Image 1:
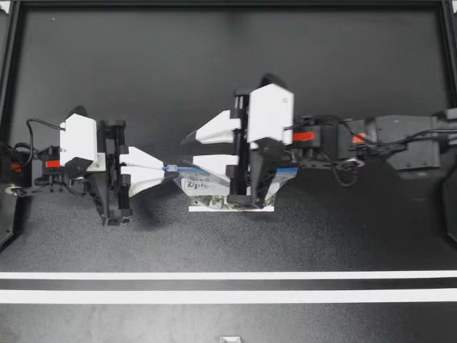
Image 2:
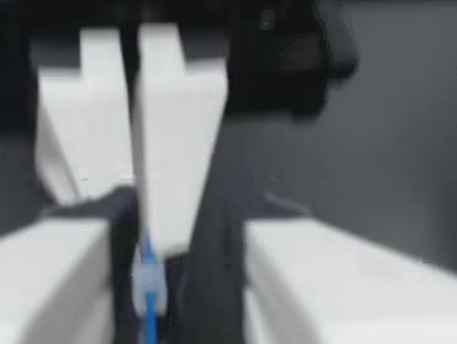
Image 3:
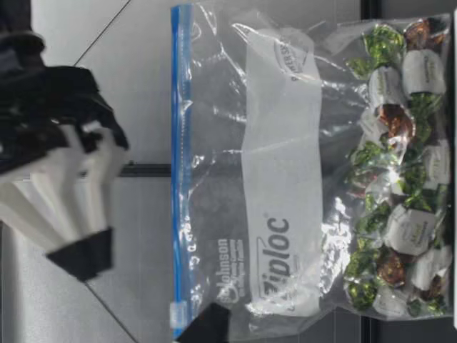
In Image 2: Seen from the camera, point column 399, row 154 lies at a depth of 44.6 centimeters.
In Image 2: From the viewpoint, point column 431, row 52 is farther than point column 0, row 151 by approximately 7.5 centimeters.
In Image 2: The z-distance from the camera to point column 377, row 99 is 47.4 centimeters.
